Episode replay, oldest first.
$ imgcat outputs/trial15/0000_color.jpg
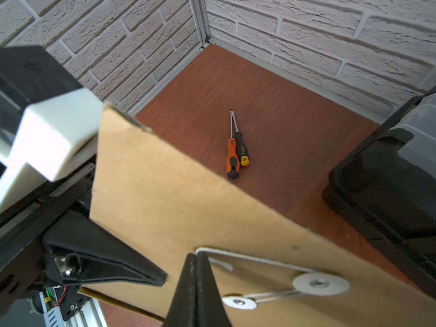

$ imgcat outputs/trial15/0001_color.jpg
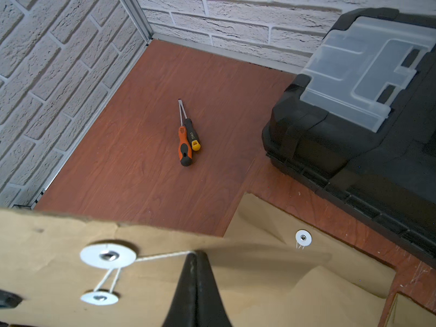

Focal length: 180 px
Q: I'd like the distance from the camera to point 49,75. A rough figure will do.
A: roughly 47 centimeters
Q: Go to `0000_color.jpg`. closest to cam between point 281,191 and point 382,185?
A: point 382,185
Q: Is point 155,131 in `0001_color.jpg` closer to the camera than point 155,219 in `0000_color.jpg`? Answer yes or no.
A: no
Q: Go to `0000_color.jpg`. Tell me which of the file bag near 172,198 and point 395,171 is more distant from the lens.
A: point 395,171
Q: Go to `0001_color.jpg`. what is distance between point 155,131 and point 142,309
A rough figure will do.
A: roughly 41 centimeters
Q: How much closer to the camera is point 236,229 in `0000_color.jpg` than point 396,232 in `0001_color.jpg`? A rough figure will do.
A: 15 centimeters
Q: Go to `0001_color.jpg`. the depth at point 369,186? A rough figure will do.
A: roughly 21 centimeters
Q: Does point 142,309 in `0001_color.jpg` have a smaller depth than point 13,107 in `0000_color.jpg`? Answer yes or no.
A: no
